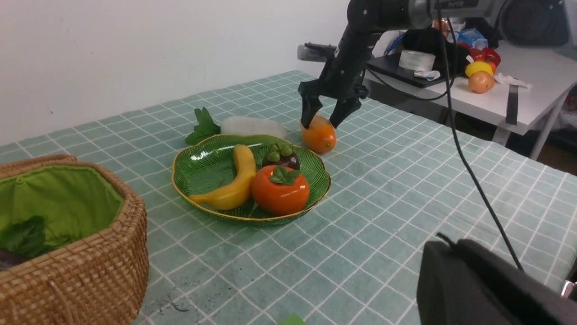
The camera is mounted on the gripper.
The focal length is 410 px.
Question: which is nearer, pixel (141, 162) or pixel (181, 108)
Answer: pixel (141, 162)

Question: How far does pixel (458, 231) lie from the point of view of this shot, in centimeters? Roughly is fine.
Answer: about 65 cm

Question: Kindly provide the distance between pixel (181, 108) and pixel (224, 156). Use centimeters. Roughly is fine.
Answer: about 27 cm

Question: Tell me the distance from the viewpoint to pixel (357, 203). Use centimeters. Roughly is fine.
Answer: about 68 cm

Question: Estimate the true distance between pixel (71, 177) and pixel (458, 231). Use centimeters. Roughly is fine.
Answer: about 55 cm

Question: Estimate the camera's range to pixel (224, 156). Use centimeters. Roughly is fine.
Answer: about 72 cm

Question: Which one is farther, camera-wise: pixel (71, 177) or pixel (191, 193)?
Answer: pixel (191, 193)

